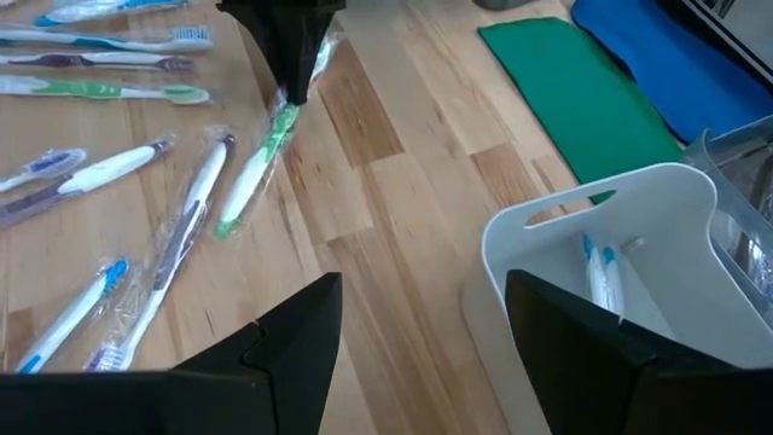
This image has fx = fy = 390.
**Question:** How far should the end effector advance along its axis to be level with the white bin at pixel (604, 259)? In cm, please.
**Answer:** 12.0 cm from the fingertips.

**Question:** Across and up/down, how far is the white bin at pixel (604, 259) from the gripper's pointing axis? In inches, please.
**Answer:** The gripper should go 4.7 in right and 2.1 in down.

